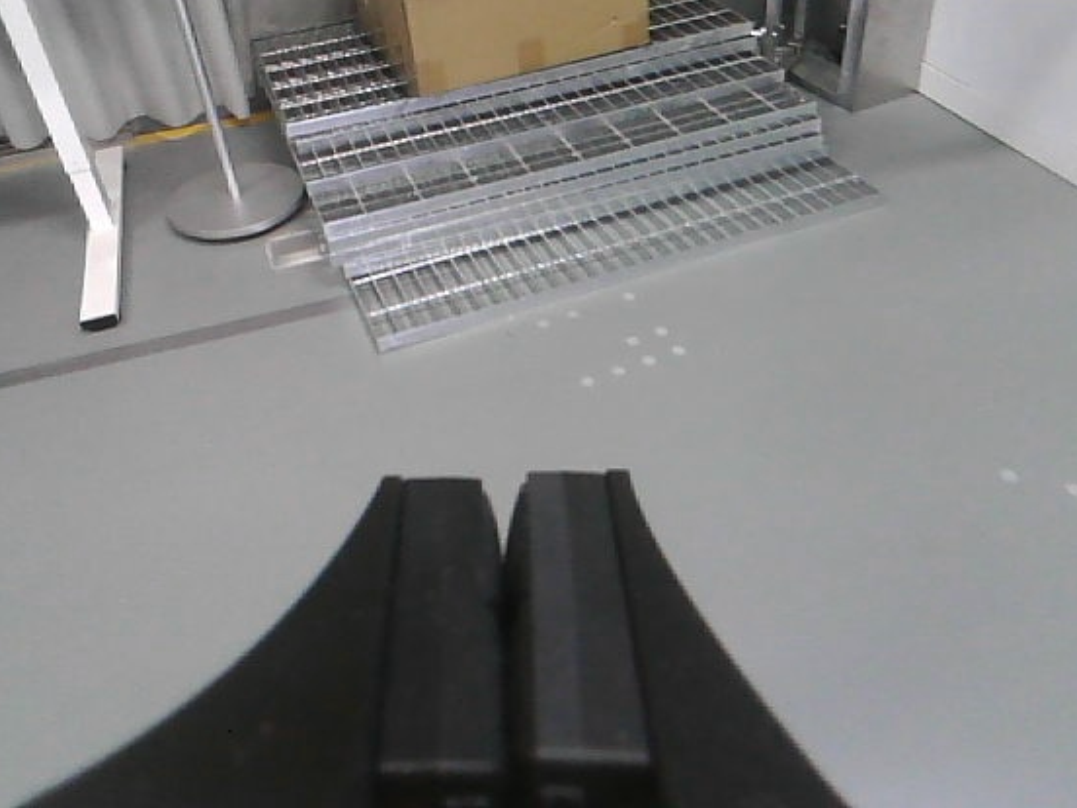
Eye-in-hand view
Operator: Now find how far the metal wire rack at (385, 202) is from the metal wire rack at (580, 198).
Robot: roughly 35.0 centimeters
